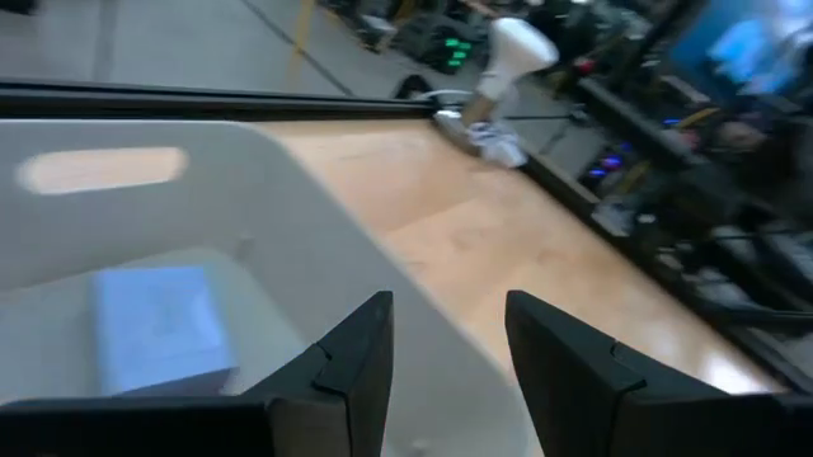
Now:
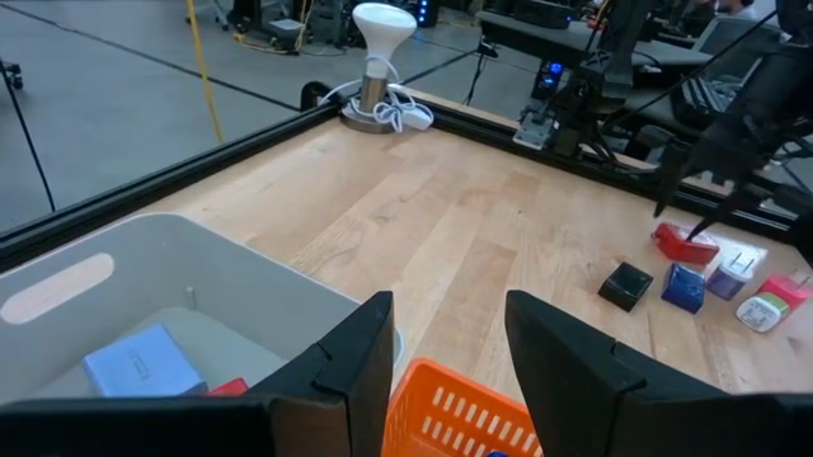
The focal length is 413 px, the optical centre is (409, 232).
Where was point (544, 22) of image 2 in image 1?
[649, 114]
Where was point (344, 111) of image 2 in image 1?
[437, 116]
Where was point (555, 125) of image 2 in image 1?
[643, 219]
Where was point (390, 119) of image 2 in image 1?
[482, 144]
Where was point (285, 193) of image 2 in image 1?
[364, 172]
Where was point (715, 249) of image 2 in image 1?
hidden
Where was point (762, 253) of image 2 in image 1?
out of view
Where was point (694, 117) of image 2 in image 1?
[777, 267]
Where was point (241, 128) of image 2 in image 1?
hidden
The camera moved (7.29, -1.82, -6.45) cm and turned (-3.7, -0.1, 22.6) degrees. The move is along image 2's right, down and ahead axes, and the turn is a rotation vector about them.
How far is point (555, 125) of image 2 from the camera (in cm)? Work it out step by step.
Same point in image 1: (643, 219)
Lens distortion: small
Corrected for the turn = (643, 219) rotated by (3.7, 0.1, -22.6) degrees = (618, 103)
Shift in x = 618 - 555 = 63 px
Pixels from centre = 618 - 409 = 209 px
Depth = (focal length × move right - pixels from centre × move ahead) / shift = (413 × 7.29 - 209 × (-6.45)) / 63 = (3010.77 - (-1348.05)) / 63 = 4358.82 / 63 = 69.2 cm
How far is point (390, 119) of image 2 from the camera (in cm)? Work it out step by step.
Same point in image 1: (482, 144)
Lens distortion: small
Corrected for the turn = (482, 144) rotated by (3.7, 0.1, -22.6) degrees = (439, 94)
Shift in x = 439 - 390 = 49 px
Pixels from centre = 439 - 409 = 30 px
Depth = (focal length × move right - pixels from centre × move ahead) / shift = (413 × 7.29 - 30 × (-6.45)) / 49 = (3010.77 - (-193.5)) / 49 = 3204.27 / 49 = 65.4 cm
